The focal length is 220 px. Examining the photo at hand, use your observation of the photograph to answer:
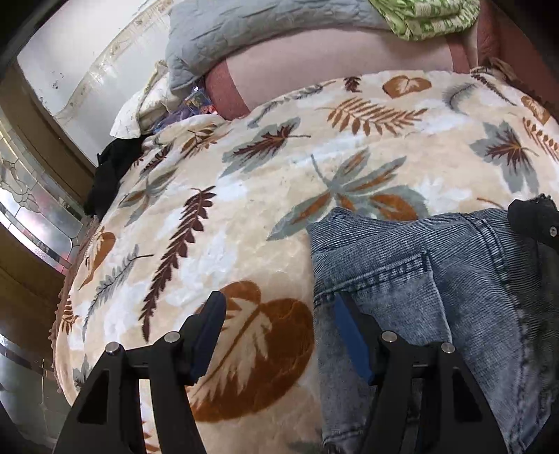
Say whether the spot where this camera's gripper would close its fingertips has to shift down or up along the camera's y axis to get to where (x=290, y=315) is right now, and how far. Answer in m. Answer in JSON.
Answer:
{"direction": "down", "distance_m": 0.022}

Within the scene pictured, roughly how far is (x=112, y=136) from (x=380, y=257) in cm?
85.9

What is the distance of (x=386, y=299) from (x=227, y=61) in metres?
0.62

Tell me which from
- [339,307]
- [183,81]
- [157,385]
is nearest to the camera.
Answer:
[157,385]

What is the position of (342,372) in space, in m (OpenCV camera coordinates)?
(0.035, 0.072, 0.097)

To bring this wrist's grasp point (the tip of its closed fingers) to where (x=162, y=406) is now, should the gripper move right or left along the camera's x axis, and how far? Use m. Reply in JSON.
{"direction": "left", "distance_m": 0.033}

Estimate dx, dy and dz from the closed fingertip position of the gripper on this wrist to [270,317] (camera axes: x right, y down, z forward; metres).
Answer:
(-0.006, 0.025, 0.029)

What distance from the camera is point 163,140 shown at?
507 millimetres

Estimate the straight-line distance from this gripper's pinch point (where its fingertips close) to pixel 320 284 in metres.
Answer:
0.03

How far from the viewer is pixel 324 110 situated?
323 mm

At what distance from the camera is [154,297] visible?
217 millimetres

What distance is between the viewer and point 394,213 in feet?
0.56

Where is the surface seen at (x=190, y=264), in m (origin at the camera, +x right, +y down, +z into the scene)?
(-0.100, 0.028, 0.227)

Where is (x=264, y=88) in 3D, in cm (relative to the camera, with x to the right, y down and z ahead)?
(-3.6, -38.7, 44.5)

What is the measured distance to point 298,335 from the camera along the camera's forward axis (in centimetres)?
14.3

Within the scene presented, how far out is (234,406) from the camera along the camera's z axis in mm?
120

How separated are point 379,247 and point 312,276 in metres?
0.06

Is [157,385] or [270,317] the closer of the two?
[157,385]

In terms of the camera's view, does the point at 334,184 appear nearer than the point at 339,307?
No

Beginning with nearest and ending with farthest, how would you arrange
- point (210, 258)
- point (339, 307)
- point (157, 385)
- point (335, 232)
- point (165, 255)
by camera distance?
1. point (157, 385)
2. point (339, 307)
3. point (335, 232)
4. point (210, 258)
5. point (165, 255)

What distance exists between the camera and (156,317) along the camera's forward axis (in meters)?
0.20

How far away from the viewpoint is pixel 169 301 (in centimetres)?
20.5

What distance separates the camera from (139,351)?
6.6 cm

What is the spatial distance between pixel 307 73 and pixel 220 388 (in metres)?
0.61

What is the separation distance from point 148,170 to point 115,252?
0.26m

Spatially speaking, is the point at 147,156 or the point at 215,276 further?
the point at 147,156

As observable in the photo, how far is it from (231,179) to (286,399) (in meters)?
0.27
